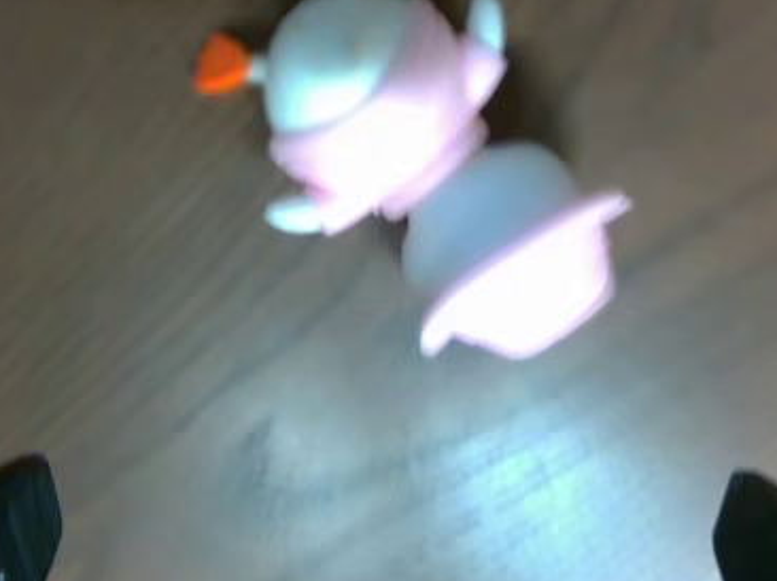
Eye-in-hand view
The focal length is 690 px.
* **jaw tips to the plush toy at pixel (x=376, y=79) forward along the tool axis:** 3.4 inches.
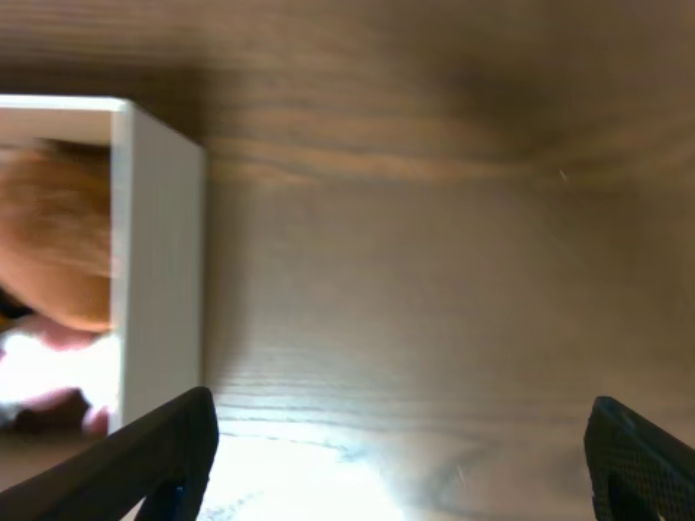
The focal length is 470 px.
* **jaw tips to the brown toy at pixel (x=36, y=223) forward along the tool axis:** 5.3 inches.
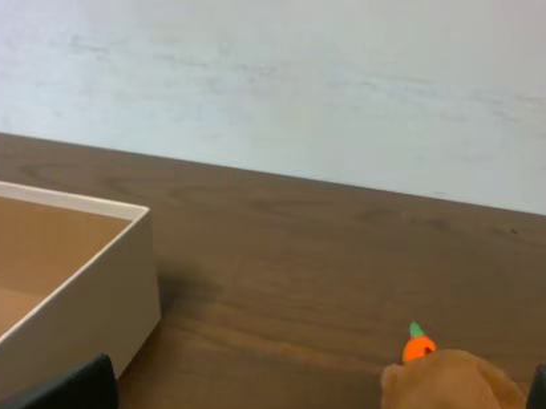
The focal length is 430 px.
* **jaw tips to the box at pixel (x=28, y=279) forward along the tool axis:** 8.8 inches.
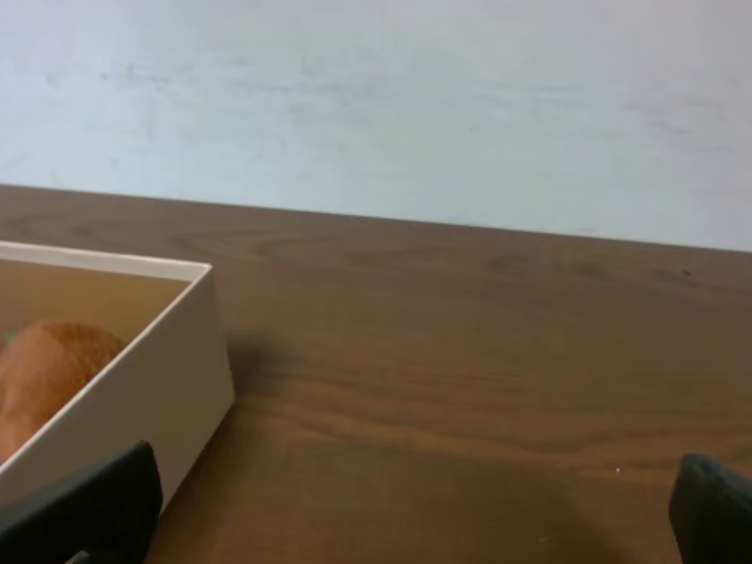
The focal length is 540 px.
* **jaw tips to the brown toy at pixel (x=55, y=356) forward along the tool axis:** 5.4 inches.
